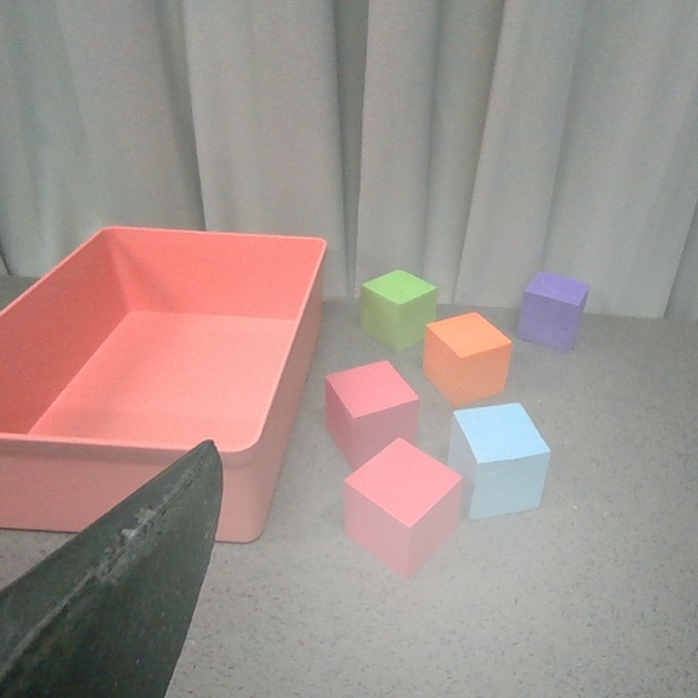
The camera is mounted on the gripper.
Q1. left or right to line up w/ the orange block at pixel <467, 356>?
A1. right

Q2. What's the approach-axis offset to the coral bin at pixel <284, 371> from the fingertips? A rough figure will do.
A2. 29 cm

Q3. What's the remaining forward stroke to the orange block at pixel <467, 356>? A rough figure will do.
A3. 38 cm

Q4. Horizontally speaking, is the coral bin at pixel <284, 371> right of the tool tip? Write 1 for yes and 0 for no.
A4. 0

